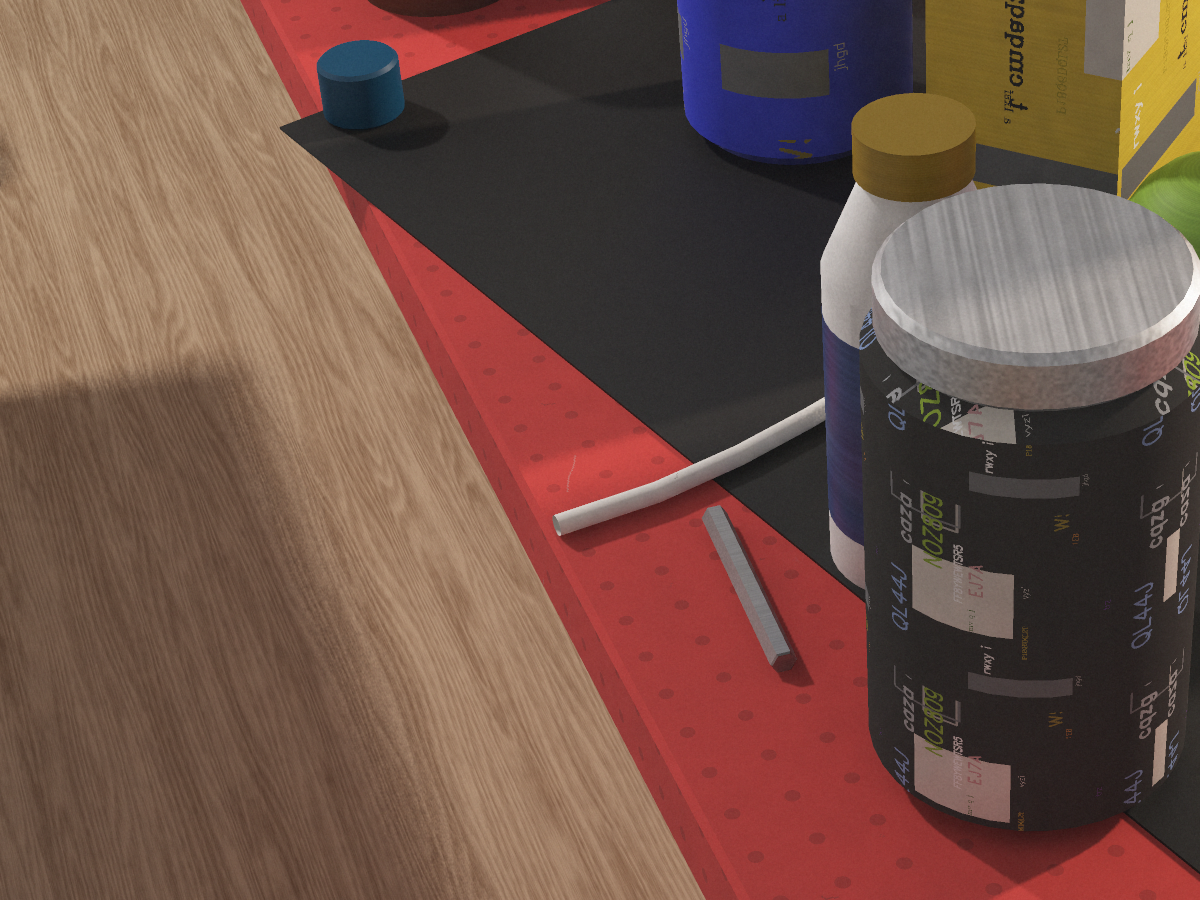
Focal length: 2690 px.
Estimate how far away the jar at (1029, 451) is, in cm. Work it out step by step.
Real size: about 15.1 cm
Opposite edges: (1029, 184), (1029, 830)
Size in the image = 830 - 184 = 646 px
Distance from the camera = focal length * real size / size in the image = 2690 * 15.1 / 646 = 62.9 cm
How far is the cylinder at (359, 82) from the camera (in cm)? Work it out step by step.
Real size: about 3.2 cm
Opposite edges: (354, 41), (366, 129)
Size in the image = sqrt((366 - 354)^2 + (129 - 41)^2) = 89 px
Distance from the camera = focal length * real size / size in the image = 2690 * 3.2 / 89 = 96.7 cm
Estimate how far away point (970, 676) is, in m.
0.61
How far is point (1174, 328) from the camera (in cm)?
56.5
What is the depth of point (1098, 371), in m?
0.56
